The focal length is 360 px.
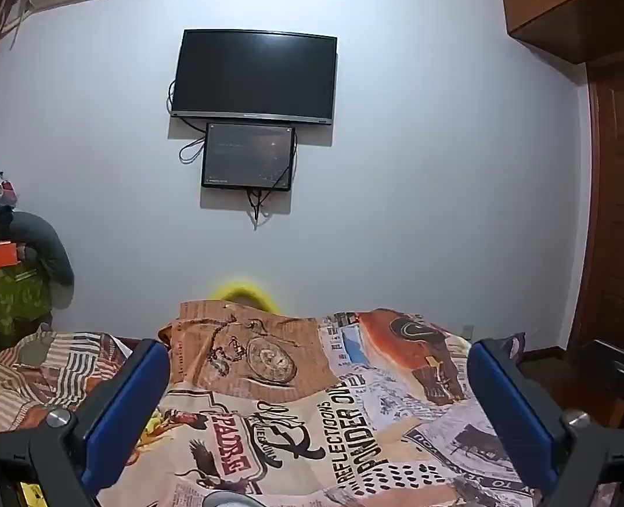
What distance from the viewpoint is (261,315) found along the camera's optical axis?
969 millimetres

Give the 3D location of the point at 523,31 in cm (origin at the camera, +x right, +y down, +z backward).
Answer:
(123.4, -128.8, -150.5)

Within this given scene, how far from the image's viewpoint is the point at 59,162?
1.421 m

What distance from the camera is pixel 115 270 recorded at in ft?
5.068

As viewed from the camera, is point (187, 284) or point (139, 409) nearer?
point (139, 409)

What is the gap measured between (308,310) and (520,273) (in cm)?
125.7

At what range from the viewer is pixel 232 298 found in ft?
5.310

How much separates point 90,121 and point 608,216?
2906 millimetres

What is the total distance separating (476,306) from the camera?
1.834 metres

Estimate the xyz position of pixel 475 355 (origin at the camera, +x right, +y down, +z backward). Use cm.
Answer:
(5.4, 3.4, -10.7)

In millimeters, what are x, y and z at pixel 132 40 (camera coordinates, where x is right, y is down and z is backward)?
(-908, -1053, -1383)

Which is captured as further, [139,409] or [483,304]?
[483,304]

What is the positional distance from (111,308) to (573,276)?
274.2cm

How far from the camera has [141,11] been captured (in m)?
1.359

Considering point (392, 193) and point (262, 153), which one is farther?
point (392, 193)

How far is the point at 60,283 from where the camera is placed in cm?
148.9

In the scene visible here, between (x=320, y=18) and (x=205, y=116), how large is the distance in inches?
29.71

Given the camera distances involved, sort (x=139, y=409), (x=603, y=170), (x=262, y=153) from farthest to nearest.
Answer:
(x=603, y=170), (x=262, y=153), (x=139, y=409)

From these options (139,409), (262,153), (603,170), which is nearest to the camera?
(139,409)

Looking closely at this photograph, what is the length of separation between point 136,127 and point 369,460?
163.2 cm

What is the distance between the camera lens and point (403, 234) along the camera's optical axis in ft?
5.597

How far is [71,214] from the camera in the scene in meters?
1.468

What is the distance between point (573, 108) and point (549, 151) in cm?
43.4
